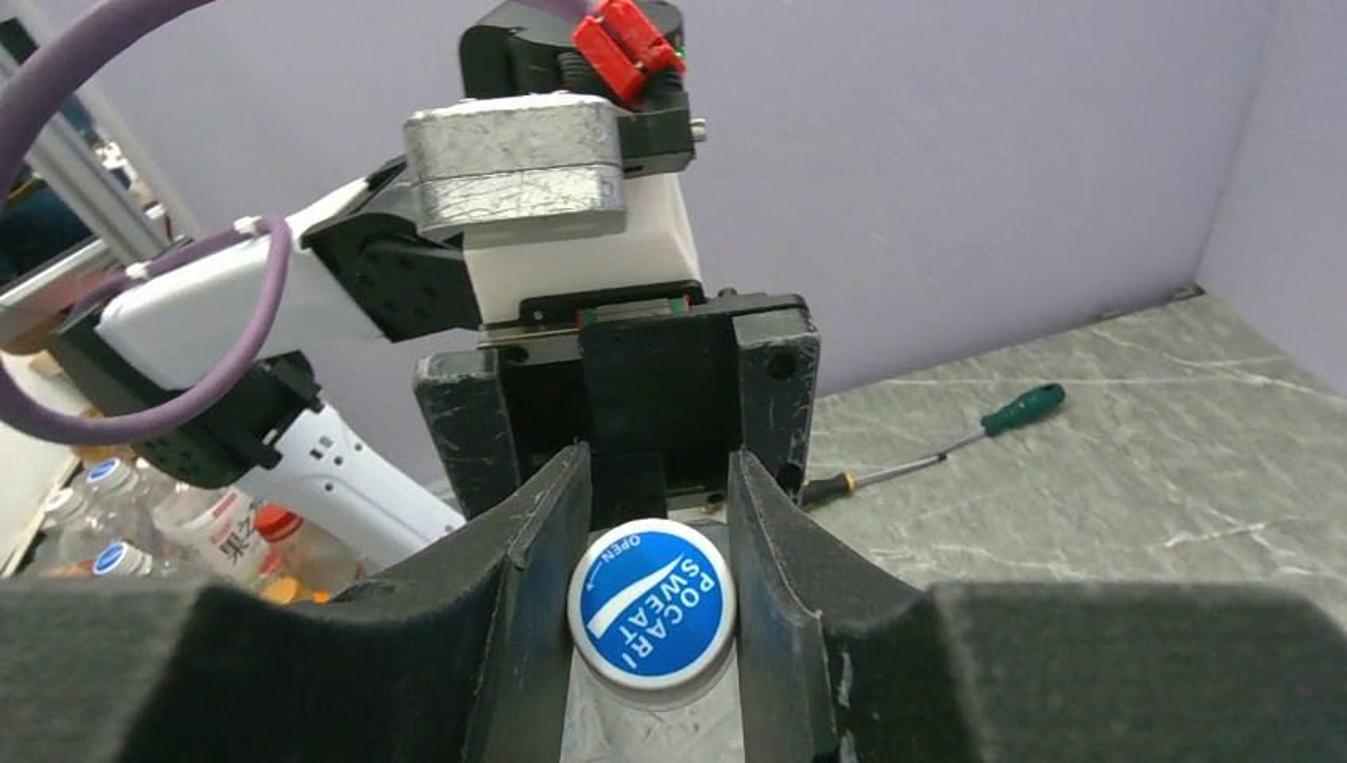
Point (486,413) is 46.0 cm above the tabletop.
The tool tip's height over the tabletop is 45.6 cm.
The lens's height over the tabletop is 56.3 cm.
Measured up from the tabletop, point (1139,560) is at 0.0 cm.
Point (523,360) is 45.9 cm above the tabletop.
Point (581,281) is 47.3 cm above the tabletop.
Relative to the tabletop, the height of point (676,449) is 41.6 cm.
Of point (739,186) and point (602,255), point (602,255) is higher.
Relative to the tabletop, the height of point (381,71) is 45.3 cm.
